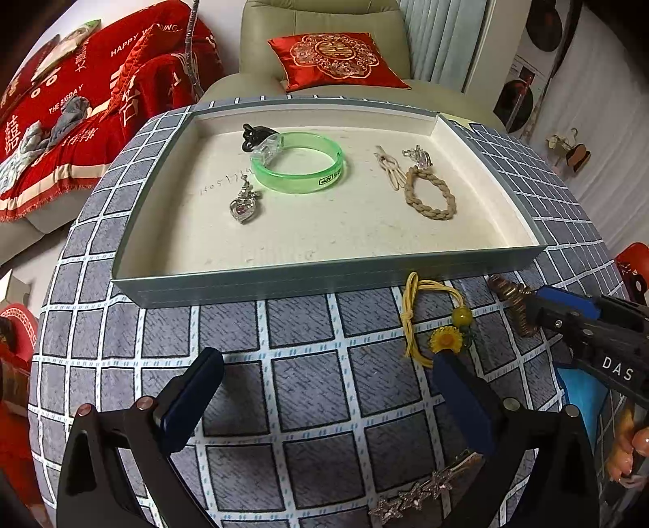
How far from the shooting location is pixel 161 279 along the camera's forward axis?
0.099m

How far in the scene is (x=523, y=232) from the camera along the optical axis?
6.32 inches

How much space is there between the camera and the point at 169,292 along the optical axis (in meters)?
0.111

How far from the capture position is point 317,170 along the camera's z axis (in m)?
0.192

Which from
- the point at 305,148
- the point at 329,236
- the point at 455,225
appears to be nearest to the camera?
the point at 329,236

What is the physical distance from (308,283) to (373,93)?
2.365 ft

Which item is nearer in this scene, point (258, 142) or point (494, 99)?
point (258, 142)

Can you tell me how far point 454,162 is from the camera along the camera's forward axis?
23.2cm

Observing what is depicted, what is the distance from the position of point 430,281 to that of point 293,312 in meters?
0.081

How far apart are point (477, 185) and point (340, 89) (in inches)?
23.78

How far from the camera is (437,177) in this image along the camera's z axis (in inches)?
7.88

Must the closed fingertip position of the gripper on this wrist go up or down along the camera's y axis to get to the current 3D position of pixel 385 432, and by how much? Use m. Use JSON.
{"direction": "down", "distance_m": 0.041}

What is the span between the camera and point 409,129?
0.255 m

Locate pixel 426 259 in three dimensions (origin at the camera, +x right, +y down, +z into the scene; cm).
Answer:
(5.1, -0.9, 12.0)

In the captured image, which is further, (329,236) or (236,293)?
(329,236)

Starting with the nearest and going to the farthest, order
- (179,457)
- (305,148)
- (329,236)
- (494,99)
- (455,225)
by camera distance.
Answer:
(179,457)
(329,236)
(455,225)
(305,148)
(494,99)

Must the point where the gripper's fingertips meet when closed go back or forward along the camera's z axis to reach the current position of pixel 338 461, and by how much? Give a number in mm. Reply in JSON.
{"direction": "back", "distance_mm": 35}

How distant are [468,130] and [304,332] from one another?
41.8cm

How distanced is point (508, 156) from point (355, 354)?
0.403 meters

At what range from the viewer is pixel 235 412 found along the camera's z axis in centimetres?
10.3

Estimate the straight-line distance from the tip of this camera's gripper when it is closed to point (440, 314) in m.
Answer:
0.071

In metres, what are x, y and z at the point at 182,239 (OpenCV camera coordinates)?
(-0.098, -0.026, 0.148)

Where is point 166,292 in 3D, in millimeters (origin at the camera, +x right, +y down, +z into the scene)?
(-83, 7, 109)

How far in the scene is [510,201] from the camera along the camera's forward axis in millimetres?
170

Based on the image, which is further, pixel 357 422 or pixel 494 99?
pixel 494 99

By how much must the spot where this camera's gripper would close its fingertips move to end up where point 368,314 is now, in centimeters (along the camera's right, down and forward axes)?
(2.3, -1.5, 0.6)

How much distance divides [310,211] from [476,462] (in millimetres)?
189
